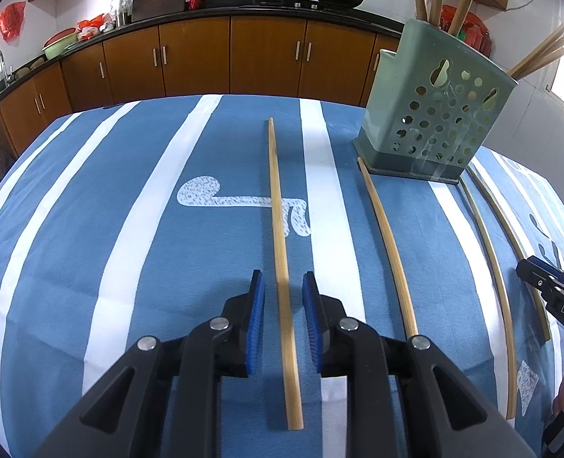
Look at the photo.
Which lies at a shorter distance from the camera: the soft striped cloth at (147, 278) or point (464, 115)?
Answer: Looks like the soft striped cloth at (147, 278).
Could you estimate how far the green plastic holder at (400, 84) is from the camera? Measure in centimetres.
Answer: Looks like 13.8 centimetres.
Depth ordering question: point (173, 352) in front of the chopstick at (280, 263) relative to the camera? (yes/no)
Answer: Yes.
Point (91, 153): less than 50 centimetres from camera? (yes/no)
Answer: Yes.
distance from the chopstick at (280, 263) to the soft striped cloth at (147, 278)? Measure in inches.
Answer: Around 3.2 inches.
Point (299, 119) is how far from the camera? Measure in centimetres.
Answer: About 25.6 centimetres.
